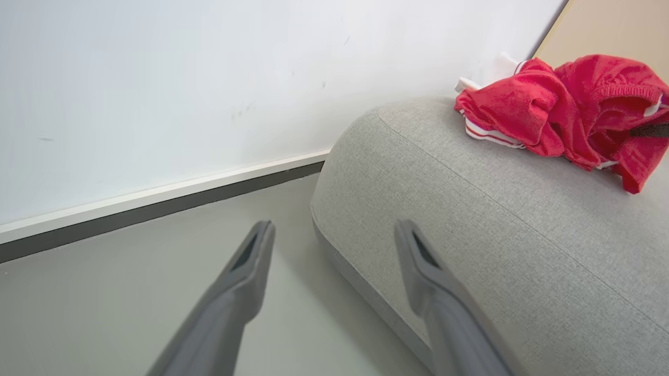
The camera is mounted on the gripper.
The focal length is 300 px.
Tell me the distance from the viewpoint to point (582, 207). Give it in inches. 13.4 inches
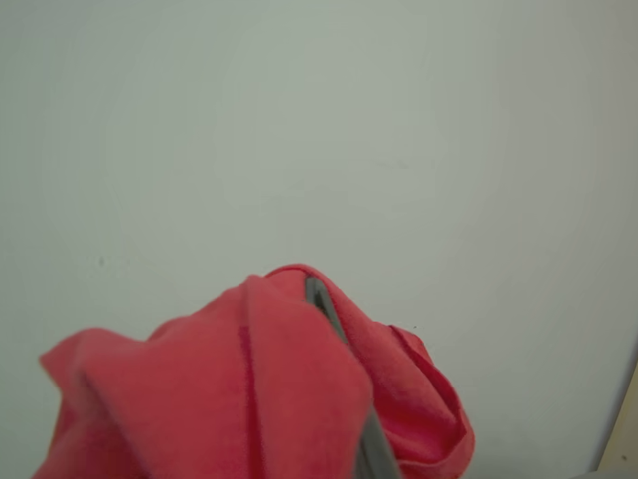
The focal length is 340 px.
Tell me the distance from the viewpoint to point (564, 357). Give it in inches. 30.0 inches
